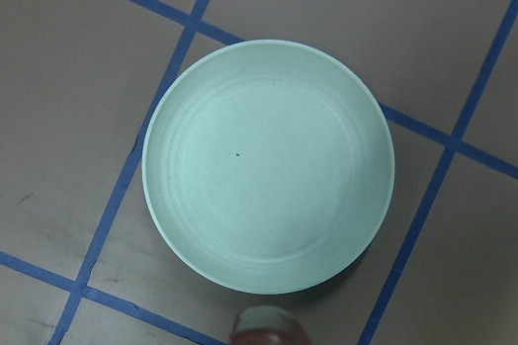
Q1. the plate, width
Options: 0.200 meters | 0.098 meters | 0.024 meters | 0.048 meters
A1. 0.200 meters

Q2. Please report the distance between the lens and the plate.
Options: 0.380 meters | 0.695 meters
A2. 0.380 meters

